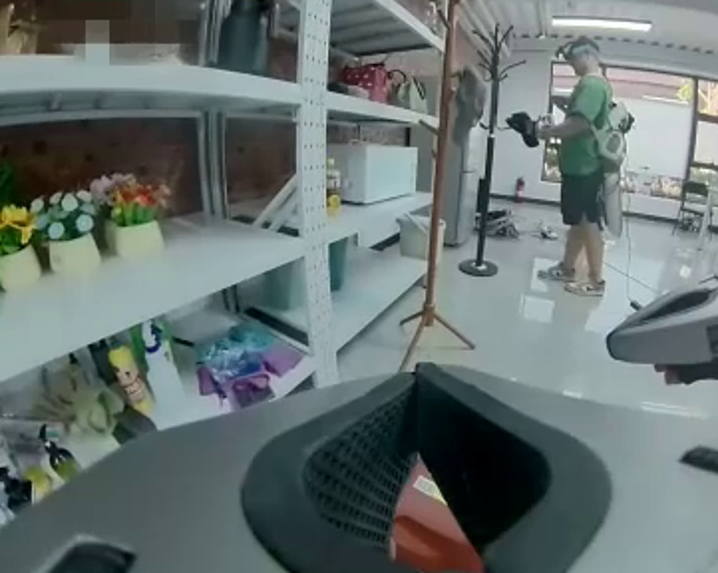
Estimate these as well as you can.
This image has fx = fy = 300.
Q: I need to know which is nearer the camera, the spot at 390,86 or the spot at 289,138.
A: The spot at 390,86.
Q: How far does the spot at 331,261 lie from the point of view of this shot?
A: Roughly 1.36 metres.
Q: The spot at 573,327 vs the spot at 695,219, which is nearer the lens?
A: The spot at 573,327.
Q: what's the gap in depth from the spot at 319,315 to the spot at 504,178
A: Roughly 3.49 metres.
